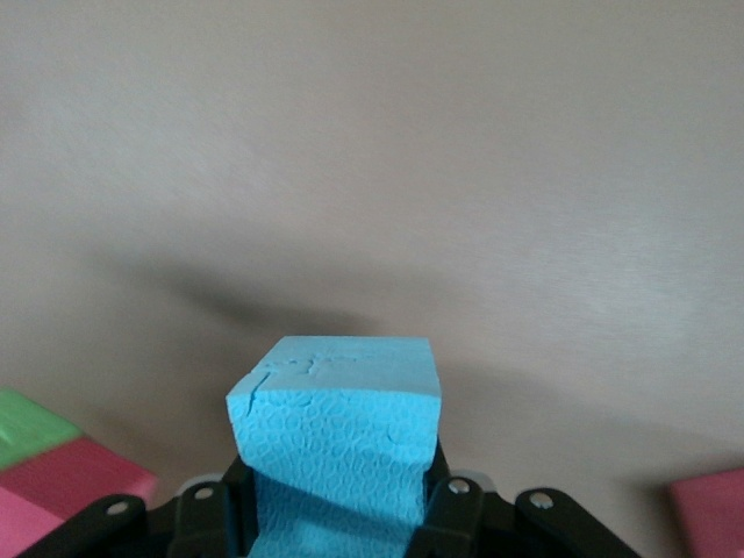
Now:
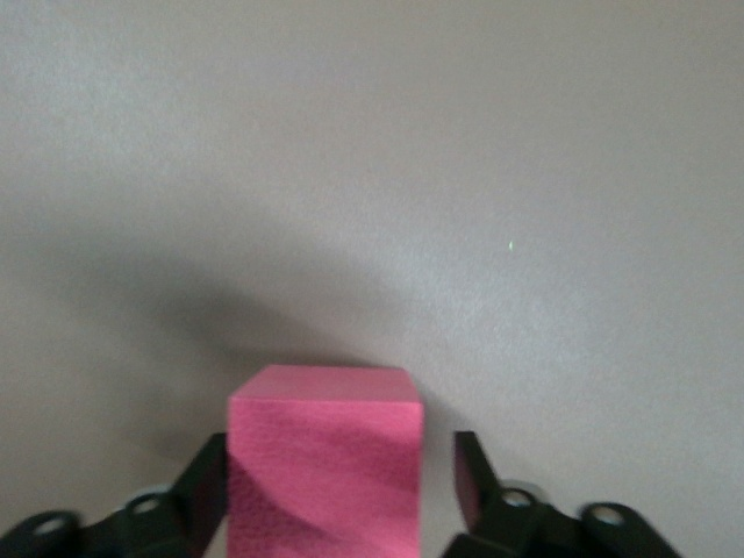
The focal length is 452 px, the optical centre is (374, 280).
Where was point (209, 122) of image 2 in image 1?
[622, 289]
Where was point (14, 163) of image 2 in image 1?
[475, 353]
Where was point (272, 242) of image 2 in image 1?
[700, 375]
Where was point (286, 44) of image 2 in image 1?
[672, 210]
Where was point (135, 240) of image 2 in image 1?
[584, 394]
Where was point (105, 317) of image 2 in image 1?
[574, 458]
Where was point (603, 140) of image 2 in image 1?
out of view
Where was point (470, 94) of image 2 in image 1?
out of view
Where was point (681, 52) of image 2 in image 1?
out of view
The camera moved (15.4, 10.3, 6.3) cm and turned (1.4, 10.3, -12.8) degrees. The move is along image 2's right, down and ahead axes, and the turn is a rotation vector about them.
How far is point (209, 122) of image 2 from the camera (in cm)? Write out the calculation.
Match in image 1: (622, 289)
Lens distortion: small
Corrected for the turn = (622, 289) rotated by (-1.4, -10.3, 12.8) degrees = (517, 341)
Parallax in x = 517 - 209 = 308 px
Pixels from centre = 517 - 374 = 143 px
Depth = (focal length * move right - pixels from centre * move ahead) / parallax = (452 * 15.4 - 143 * 6.3) / 308 = (6960.8 - 900.9) / 308 = 6059.9 / 308 = 19.7 cm
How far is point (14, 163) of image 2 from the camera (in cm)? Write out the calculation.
Match in image 1: (475, 353)
Lens distortion: small
Corrected for the turn = (475, 353) rotated by (-1.4, -10.3, 12.8) degrees = (374, 374)
Parallax in x = 374 - 14 = 360 px
Pixels from centre = 374 - 374 = 0 px
Depth = (focal length * move right - pixels from centre * move ahead) / parallax = (452 * 15.4 - 0 * 6.3) / 360 = (6960.8 - 0) / 360 = 6960.8 / 360 = 19.3 cm
